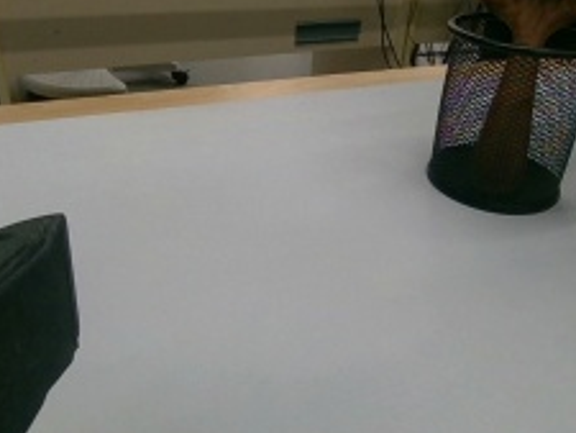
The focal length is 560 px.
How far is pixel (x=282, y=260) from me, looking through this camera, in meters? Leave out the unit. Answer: 0.277
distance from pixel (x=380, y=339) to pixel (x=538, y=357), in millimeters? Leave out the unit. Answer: 65
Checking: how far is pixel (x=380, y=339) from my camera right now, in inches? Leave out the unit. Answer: 9.2
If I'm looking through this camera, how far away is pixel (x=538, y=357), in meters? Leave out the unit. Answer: 0.231
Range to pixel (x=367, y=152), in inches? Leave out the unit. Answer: 15.3
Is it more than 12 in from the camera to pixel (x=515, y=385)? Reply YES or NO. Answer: NO.
